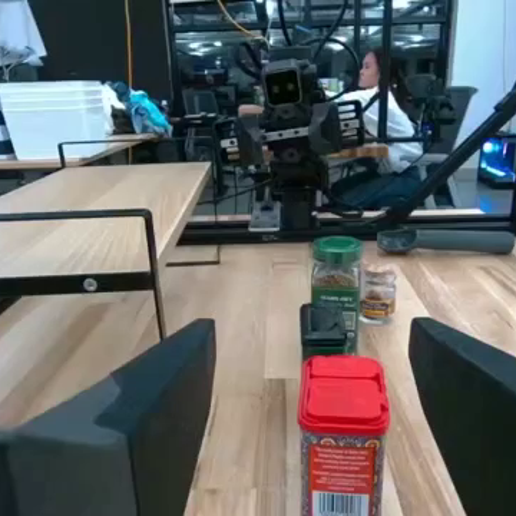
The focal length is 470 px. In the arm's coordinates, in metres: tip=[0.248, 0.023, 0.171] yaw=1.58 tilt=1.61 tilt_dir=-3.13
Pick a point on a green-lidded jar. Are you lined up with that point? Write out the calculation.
Green-lidded jar: pixel (336, 250)
Spot straight below the gripper: below the picture
Error right in the picture ≈ 0.036 m
Error up in the picture ≈ 0.290 m
Picture right, in the arm's axes = (cos(yaw), sin(yaw)) = (cos(1.58), sin(1.58)) = (-0.009, 1.000)
Picture up, in the arm's axes = (-sin(yaw), cos(yaw)) = (-1.000, -0.009)
Move = error right × picture right + error up × picture up = 0.036 × (-0.009, 1.000) + 0.290 × (-1.000, -0.009) = (-0.290, 0.033) m
Target = tip + move = (0.248, 0.023) + (-0.290, 0.033) = (-0.042, 0.056) m
Length of the move = √((-0.290)² + 0.033²) = 0.292 m
Lined up (within 0.02 m)? 0.292 ≥ 0.02, so no
